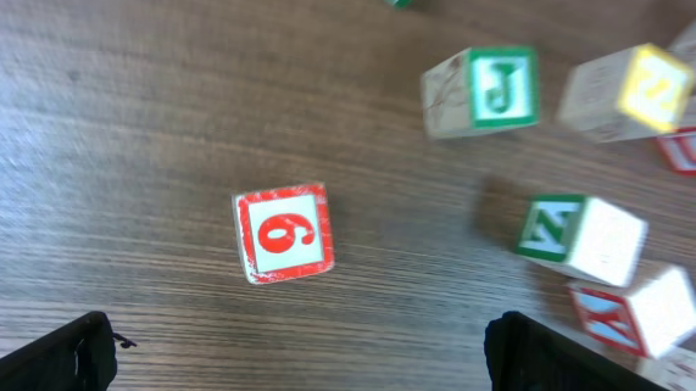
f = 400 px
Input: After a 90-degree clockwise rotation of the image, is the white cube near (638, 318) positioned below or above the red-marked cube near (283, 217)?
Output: Below
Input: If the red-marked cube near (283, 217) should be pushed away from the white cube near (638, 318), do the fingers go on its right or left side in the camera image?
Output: Right
